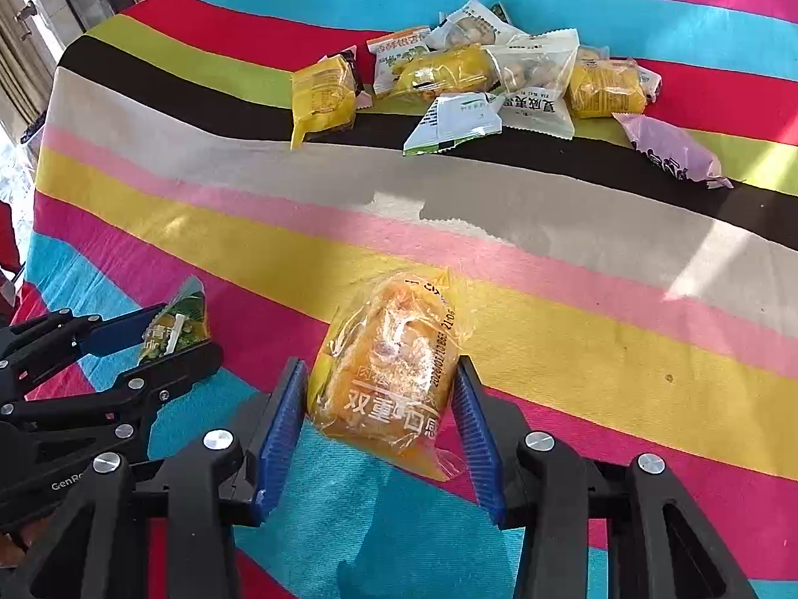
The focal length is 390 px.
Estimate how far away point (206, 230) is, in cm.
25.6
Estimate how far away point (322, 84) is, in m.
0.258
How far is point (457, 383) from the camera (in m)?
0.111
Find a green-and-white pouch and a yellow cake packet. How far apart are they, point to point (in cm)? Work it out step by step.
Green-and-white pouch: pixel (455, 121), depth: about 20.5 cm
Yellow cake packet: pixel (389, 368), depth: about 10.5 cm
Offset across the image: about 11.9 cm
Depth offset = 20.5 - 10.5 = 10.0 cm
Distance = sqrt(offset across the image^2 + depth offset^2) = sqrt(11.9^2 + 10.0^2) = 15.5 cm
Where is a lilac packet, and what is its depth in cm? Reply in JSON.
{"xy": [673, 152], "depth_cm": 16.6}
